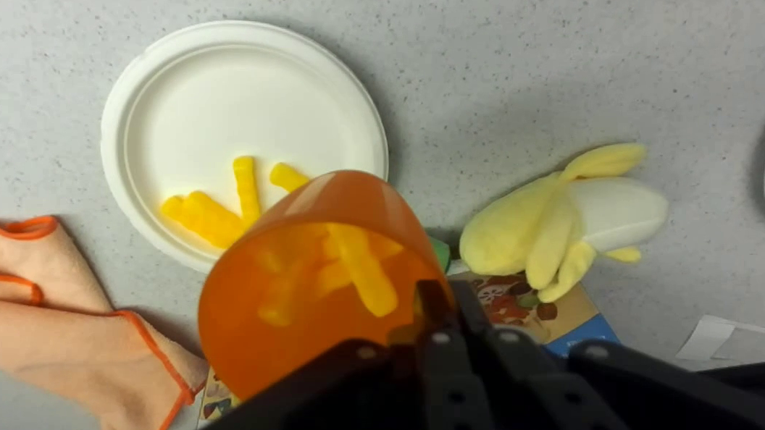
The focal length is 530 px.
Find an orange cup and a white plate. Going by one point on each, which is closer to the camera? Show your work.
Orange cup: at (282, 311), depth: about 19.5 cm
White plate: at (233, 90), depth: about 31.7 cm
Compare the depths: 19.5 < 31.7
Closer: orange cup
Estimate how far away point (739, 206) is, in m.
0.381
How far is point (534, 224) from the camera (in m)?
0.332
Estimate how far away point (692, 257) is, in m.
0.407
